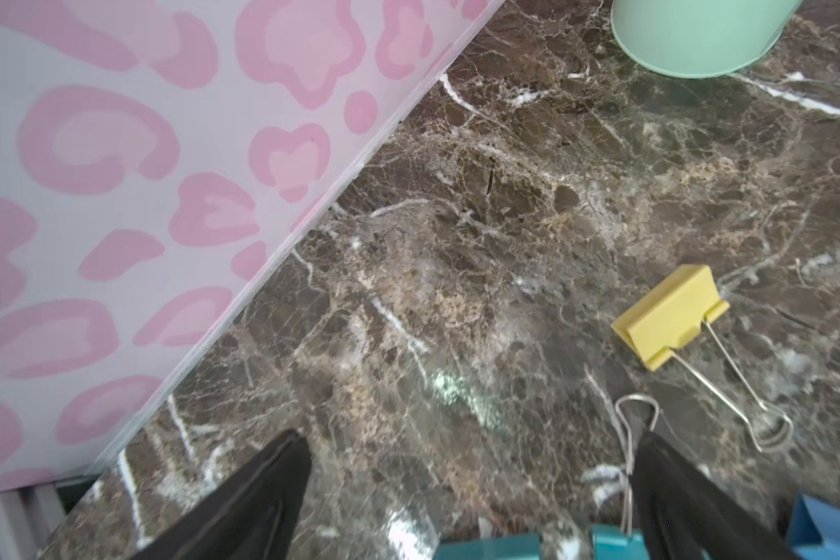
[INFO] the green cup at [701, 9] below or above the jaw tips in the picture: Above
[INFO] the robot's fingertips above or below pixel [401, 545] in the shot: Above
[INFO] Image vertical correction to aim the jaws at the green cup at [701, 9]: Up
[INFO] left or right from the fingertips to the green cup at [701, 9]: Right
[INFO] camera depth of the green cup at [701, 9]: 0.175 metres
